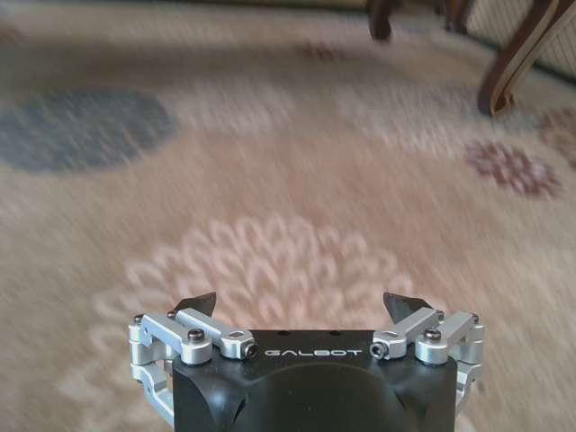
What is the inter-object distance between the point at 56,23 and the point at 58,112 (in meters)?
0.71

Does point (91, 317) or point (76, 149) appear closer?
point (91, 317)

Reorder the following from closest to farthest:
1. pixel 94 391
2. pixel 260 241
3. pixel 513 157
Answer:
pixel 94 391 → pixel 260 241 → pixel 513 157

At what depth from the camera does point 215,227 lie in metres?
0.54

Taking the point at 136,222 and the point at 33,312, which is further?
the point at 136,222

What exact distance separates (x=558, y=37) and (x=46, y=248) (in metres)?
1.65

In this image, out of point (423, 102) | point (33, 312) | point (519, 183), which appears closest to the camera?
point (33, 312)

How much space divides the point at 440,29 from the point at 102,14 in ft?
5.06

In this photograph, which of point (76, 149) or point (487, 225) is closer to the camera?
point (487, 225)

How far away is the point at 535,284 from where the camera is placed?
0.52 m

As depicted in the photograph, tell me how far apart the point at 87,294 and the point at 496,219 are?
25.91 inches

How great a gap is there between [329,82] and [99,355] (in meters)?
0.93

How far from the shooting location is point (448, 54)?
141.0cm

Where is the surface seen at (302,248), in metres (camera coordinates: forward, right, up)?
(0.526, 0.029, -0.046)

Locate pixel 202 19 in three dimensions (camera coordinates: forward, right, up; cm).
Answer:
(145.1, -33.8, 82.5)

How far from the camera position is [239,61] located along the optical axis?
1.11 meters

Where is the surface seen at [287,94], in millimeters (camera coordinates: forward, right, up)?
(948, 10, 332)

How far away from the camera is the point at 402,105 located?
3.185ft

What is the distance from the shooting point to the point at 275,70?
1.08 metres

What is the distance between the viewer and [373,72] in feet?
3.77

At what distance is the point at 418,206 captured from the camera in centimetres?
63.1

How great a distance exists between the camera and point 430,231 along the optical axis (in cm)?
58.3

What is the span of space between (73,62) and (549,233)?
1.21 metres
